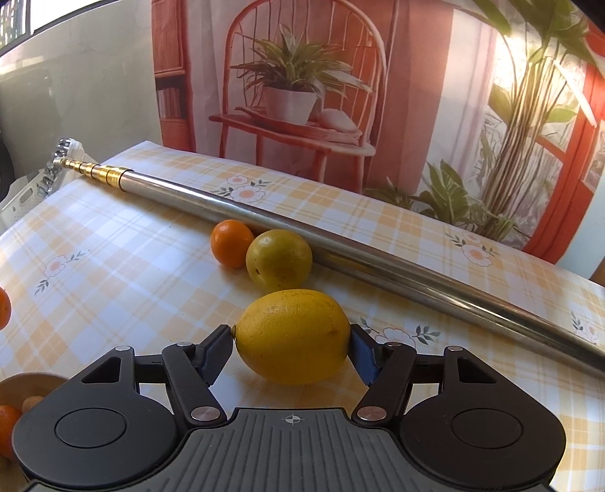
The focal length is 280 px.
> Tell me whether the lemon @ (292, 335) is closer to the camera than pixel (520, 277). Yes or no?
yes
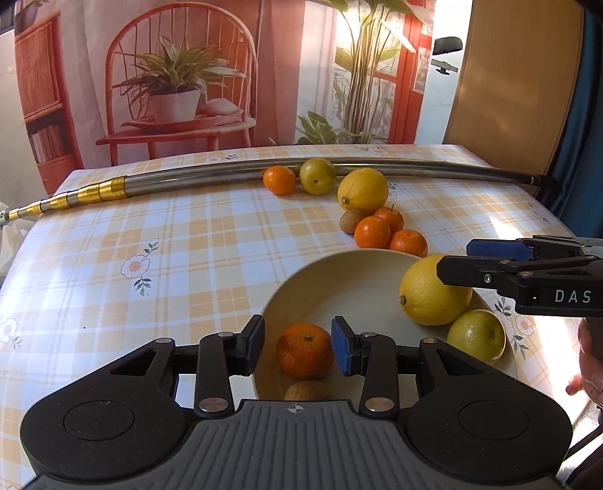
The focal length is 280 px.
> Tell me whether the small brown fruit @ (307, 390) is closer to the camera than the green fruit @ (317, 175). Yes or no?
yes
